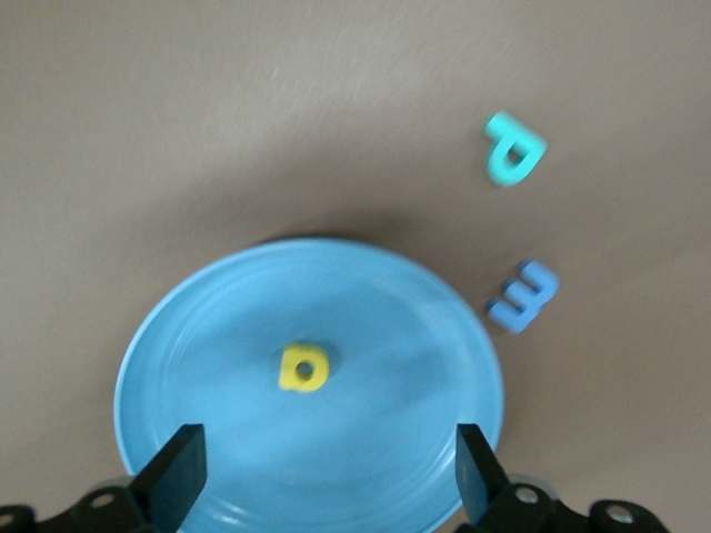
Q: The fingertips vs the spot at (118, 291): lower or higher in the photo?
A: lower
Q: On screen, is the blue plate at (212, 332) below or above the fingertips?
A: above
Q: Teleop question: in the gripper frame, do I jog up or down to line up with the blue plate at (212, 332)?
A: up
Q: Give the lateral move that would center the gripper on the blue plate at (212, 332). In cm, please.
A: 6.6 centimeters to the left
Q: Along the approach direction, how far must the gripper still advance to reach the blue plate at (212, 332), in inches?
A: about 2.4 inches
